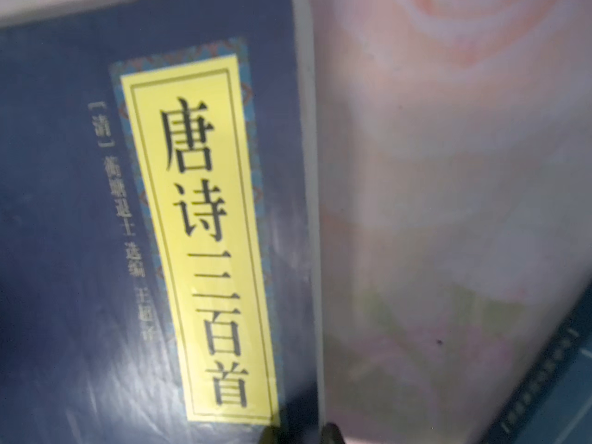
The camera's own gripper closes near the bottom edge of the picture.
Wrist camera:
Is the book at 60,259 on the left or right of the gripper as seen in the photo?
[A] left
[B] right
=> [A] left
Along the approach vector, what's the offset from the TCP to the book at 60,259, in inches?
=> 0.6 in
